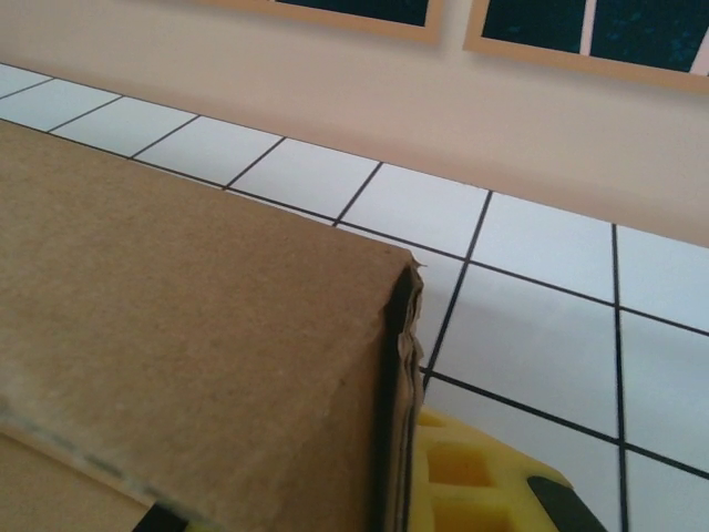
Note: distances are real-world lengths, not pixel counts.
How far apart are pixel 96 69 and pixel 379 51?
1.078 feet

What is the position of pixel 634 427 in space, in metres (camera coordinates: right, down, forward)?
(0.143, 0.080, 0.222)

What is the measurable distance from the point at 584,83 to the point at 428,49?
0.384 ft

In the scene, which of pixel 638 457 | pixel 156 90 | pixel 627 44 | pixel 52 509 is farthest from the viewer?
pixel 156 90

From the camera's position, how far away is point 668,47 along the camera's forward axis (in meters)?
0.282

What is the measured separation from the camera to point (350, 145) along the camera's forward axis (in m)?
0.410

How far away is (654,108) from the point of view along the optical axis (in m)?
0.304

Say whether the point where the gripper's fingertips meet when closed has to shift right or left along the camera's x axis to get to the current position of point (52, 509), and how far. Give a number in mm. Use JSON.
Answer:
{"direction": "left", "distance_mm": 118}

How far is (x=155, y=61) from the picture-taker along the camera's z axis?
1.439ft

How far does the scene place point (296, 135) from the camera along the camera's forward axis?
1.395 feet

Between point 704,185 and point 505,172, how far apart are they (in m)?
0.141

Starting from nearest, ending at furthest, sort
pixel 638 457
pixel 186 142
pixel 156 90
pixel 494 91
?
pixel 638 457 → pixel 494 91 → pixel 186 142 → pixel 156 90

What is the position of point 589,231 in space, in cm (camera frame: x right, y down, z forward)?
(18.5, -3.1, 34.0)

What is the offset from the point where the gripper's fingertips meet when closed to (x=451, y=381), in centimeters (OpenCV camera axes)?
(5.0, 2.5, 14.2)

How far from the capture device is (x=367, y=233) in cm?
32.3

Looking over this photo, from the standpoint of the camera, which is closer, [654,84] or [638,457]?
[638,457]

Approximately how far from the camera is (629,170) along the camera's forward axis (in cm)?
33.3

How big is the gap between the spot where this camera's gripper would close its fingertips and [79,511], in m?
0.143

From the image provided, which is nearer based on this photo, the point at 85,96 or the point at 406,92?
the point at 406,92

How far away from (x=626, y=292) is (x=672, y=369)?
0.062m

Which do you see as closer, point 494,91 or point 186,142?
point 494,91

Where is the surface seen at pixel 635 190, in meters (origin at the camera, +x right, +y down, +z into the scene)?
(0.221, -0.063, 0.340)

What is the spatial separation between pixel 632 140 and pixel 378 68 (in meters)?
0.203

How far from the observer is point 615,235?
0.338 m

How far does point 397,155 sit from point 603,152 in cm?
16.6

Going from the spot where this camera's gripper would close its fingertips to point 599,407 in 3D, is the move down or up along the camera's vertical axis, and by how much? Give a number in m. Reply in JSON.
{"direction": "down", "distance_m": 0.038}

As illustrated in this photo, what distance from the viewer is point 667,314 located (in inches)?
11.04
